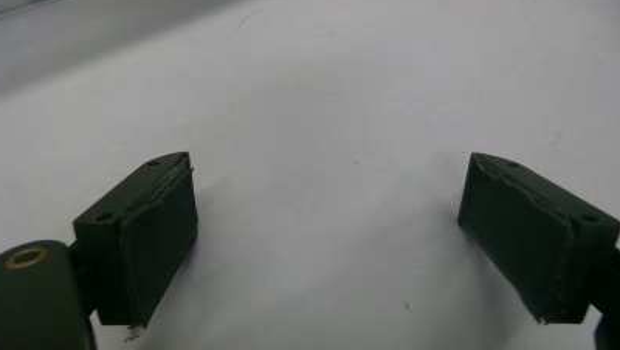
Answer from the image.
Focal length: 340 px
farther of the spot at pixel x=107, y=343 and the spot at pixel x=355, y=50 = spot at pixel x=355, y=50
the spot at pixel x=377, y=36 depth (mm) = 140
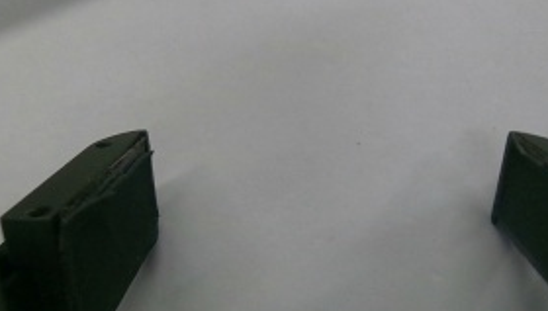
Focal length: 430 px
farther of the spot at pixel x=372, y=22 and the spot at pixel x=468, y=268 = spot at pixel x=372, y=22
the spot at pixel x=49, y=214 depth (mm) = 64
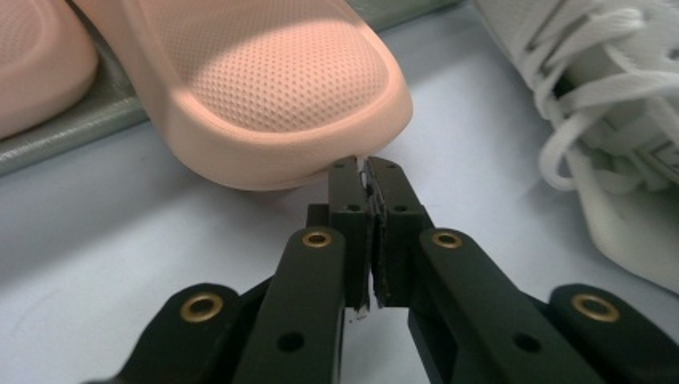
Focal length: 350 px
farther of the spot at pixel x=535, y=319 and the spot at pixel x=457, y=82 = spot at pixel x=457, y=82
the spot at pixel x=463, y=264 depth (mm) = 68
